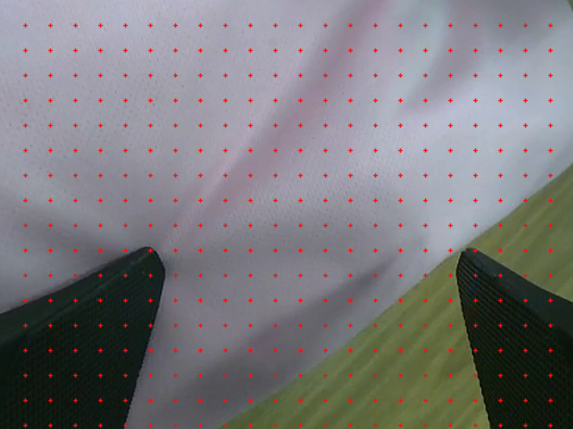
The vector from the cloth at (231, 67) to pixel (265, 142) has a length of 1 inch.
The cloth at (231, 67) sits 6 inches from the camera.
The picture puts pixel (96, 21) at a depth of 5 inches.
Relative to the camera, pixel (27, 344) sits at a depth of 4 inches.
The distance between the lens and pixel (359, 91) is 6 inches.
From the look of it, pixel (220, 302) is 6 inches from the camera.
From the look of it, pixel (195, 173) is 6 inches from the camera.
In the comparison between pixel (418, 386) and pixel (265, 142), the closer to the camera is pixel (265, 142).
